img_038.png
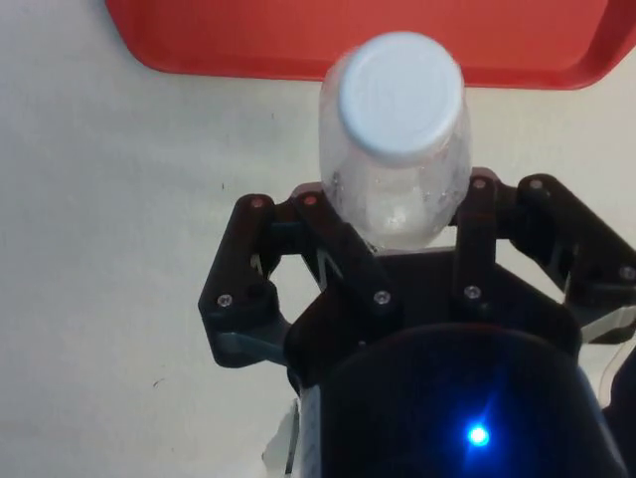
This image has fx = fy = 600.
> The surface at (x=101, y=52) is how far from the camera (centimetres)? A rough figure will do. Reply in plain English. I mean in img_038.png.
40cm.
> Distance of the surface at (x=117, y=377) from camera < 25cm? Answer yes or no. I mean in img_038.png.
no
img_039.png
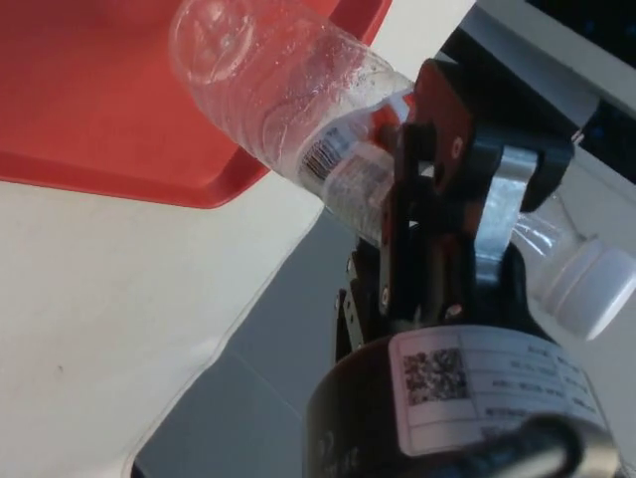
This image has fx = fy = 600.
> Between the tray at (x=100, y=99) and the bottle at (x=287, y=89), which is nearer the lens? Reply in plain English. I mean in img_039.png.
Should be the bottle.
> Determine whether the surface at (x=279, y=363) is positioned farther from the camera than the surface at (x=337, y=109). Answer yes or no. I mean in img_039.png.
yes
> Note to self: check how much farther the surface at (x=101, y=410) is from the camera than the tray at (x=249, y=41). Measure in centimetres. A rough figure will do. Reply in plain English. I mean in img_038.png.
22cm farther.
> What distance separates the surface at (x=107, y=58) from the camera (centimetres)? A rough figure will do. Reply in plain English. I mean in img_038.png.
40cm, roughly.
